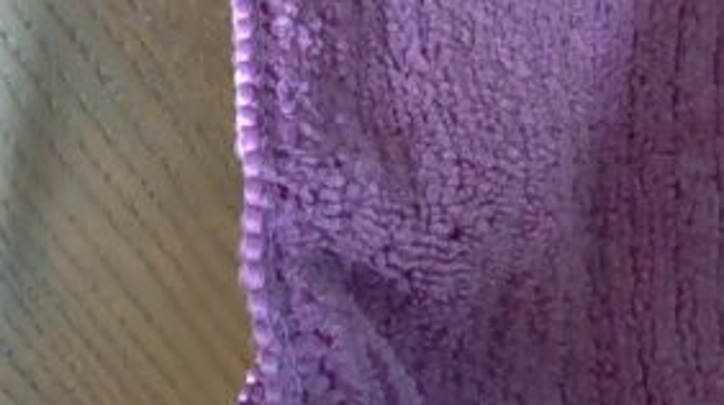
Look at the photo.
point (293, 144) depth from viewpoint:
13.9cm
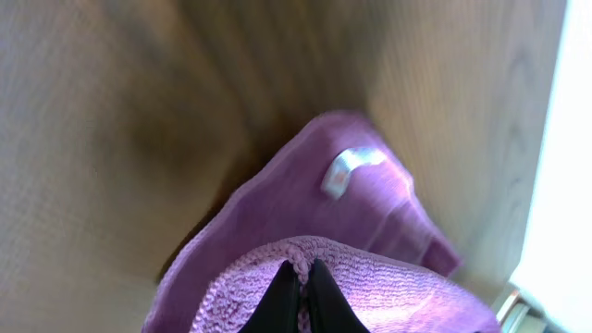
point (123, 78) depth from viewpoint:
9.7cm
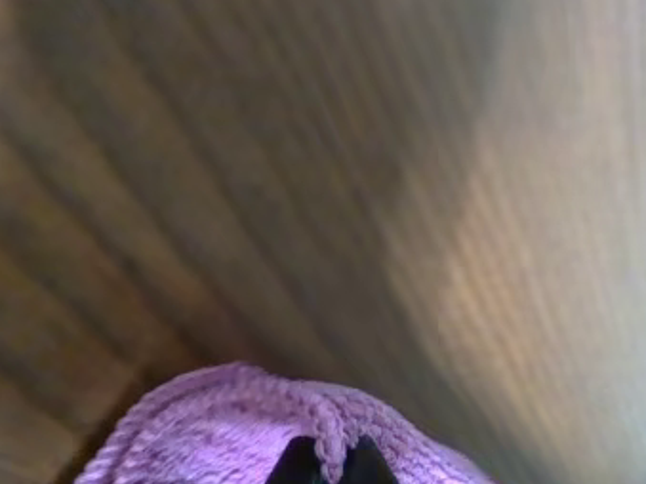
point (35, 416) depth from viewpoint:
10.4cm
